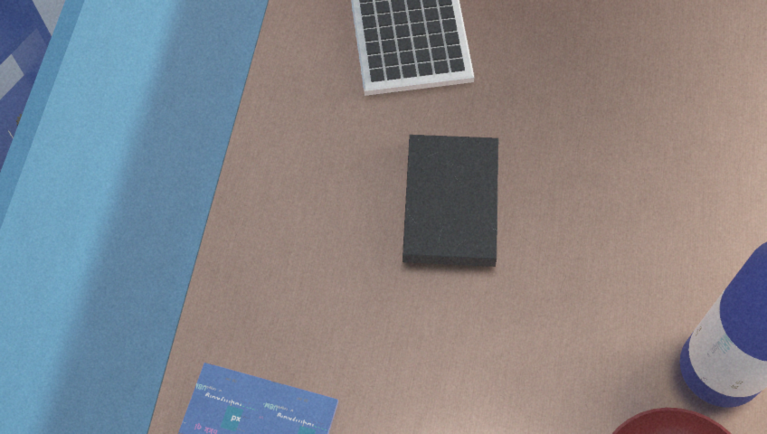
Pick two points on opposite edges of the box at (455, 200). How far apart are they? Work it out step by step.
True size ≈ 10.0 cm
Edge pixels: (406, 198), (497, 202)
Size in pixels = √((497 - 406)² + (202 - 198)²) = 91 px
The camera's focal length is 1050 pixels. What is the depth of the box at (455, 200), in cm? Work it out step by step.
Distance from the camera = focal length × true size / size in pixels = 1050 × 10.0 / 91 = 115.4 cm
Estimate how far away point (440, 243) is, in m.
1.135
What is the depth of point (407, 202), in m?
1.157
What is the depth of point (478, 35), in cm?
127.4
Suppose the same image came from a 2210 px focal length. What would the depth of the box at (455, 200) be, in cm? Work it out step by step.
Distance from the camera = focal length × true size / size in pixels = 2210 × 10.0 / 91 = 242.9 cm
